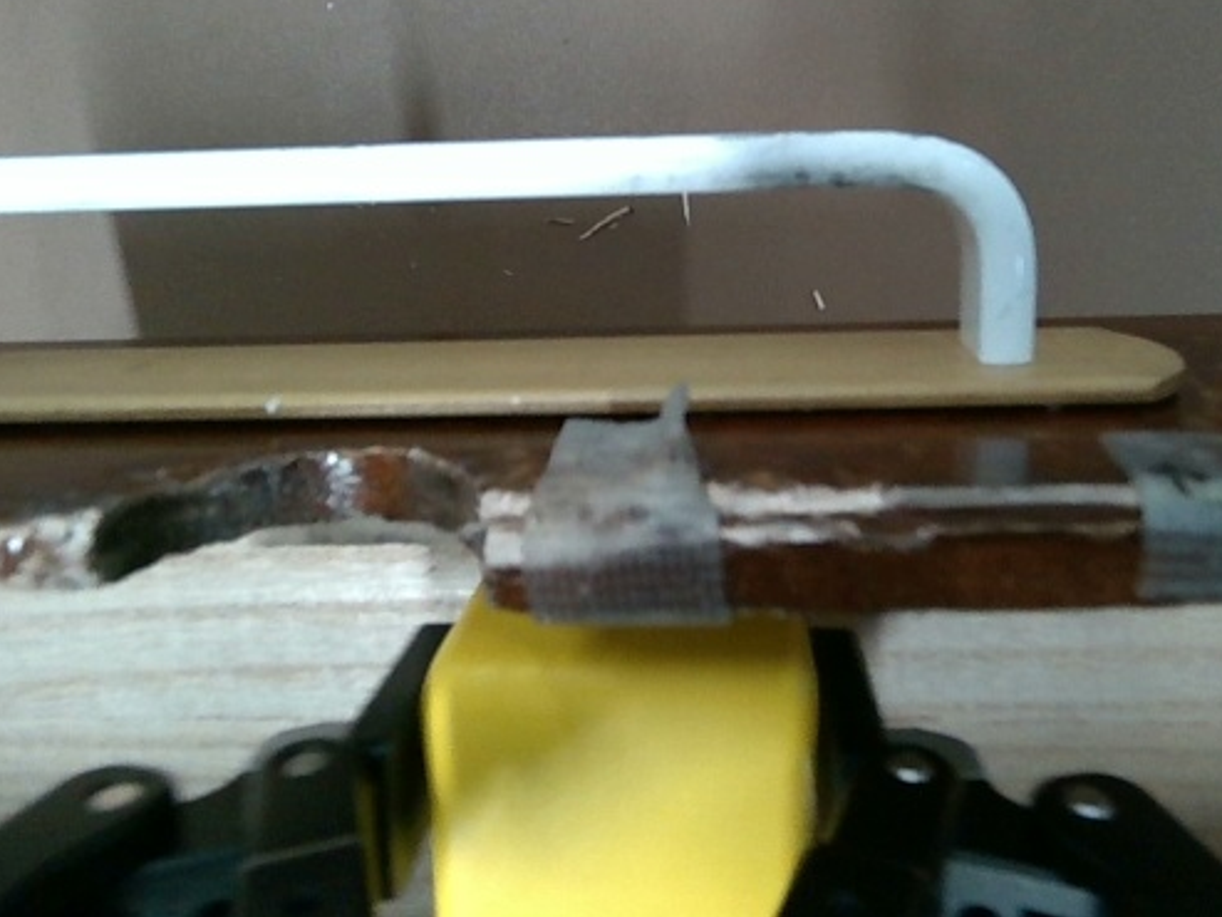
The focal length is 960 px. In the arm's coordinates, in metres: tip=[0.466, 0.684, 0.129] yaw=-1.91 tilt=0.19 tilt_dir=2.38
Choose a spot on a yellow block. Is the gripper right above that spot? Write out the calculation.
Yellow block: pixel (625, 772)
Where the gripper would land: (641, 677)
Error right in the image ≈ 0.002 m
Error up in the image ≈ 0.008 m (measured in the arm's xy plane; from this camera angle, the point appears below the landing spot)
Image right, in the arm's axes = (cos(yaw), sin(yaw)) = (cos(-1.91), sin(-1.91)) = (-0.333, -0.943)
Image up, in the arm's axes = (-sin(yaw), cos(yaw)) = (0.943, -0.333)
Move = error right × image right + error up × image up = 0.002 × (-0.333, -0.943) + 0.008 × (0.943, -0.333) = (0.007, -0.005) m
New position = tip + move = (0.466, 0.684) + (0.007, -0.005) = (0.473, 0.679) m
Length of the move = √(0.007² + (-0.005)²) = 0.009 m
Lined up (within 0.02 m)? 0.009 < 0.02, so yes
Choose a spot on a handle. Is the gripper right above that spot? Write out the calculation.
Handle: pixel (514, 169)
Where the gripper would land: (641, 677)
Error right in the image ≈ -0.012 m
Error up in the image ≈ 0.088 m
Image right, in the arm's axes = (cos(yaw), sin(yaw)) = (cos(-1.91), sin(-1.91)) = (-0.333, -0.943)
Image up, in the arm's axes = (-sin(yaw), cos(yaw)) = (0.943, -0.333)
Move = error right × image right + error up × image up = -0.012 × (-0.333, -0.943) + 0.088 × (0.943, -0.333) = (0.087, -0.018) m
New position = tip + move = (0.466, 0.684) + (0.087, -0.018) = (0.553, 0.666) m
Length of the move = √(0.087² + (-0.018)²) = 0.089 m
Lined up (within 0.02 m)? 0.089 ≥ 0.02, so no
